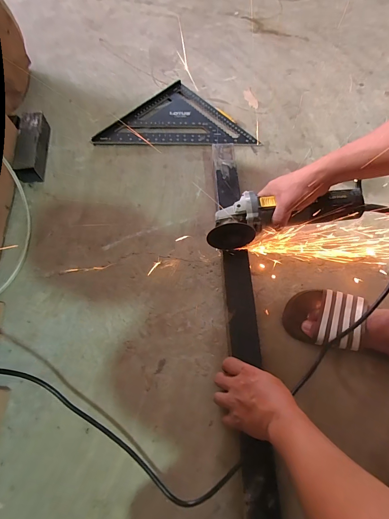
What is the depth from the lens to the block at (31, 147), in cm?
69.0
